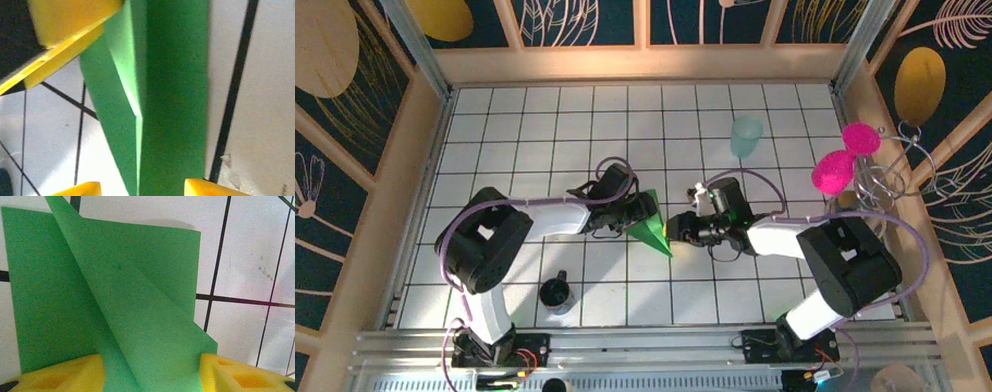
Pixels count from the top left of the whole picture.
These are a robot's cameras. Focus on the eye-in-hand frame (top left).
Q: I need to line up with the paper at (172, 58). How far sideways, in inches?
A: 0.5 in to the right
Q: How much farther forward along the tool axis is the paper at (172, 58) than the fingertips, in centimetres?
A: ~4.7 cm
